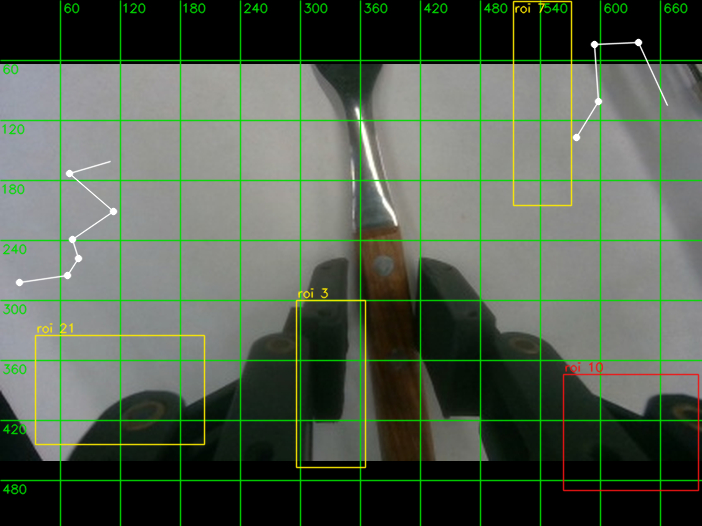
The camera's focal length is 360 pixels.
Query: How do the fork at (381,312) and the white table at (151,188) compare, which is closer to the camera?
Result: fork
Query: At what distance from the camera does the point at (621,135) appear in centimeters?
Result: 11.3
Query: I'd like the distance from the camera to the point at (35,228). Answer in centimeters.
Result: 11.3
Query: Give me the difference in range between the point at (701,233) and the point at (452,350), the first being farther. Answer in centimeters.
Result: 4.7
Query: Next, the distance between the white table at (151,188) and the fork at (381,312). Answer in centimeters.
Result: 8.2
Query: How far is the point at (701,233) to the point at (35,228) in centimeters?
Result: 21.1
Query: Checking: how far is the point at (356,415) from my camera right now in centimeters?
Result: 11.6
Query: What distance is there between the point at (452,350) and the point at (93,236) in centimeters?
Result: 11.3
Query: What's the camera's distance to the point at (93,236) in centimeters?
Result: 11.3
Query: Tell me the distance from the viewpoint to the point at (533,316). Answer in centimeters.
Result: 11.5
